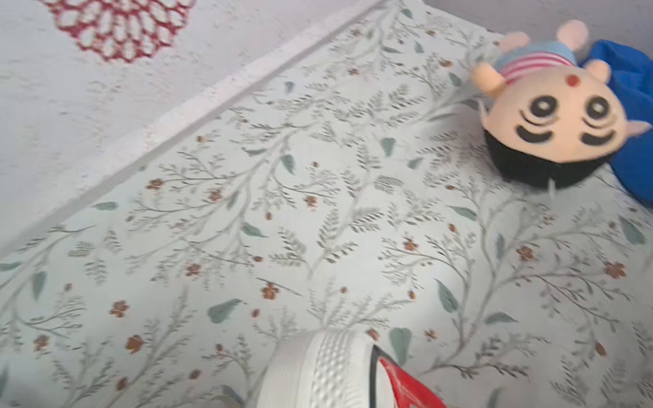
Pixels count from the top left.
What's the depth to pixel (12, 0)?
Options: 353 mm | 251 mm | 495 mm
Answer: 353 mm
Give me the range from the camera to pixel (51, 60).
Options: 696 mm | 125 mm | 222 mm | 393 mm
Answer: 393 mm
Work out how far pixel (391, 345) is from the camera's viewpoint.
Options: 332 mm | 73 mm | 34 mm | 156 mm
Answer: 332 mm
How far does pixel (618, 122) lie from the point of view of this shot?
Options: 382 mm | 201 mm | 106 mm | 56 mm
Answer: 382 mm
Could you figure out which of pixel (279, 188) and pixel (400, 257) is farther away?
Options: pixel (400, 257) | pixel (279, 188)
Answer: pixel (279, 188)
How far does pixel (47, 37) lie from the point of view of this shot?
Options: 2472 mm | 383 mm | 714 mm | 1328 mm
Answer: 383 mm
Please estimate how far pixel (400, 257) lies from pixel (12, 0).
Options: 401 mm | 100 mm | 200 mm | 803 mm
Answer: 401 mm
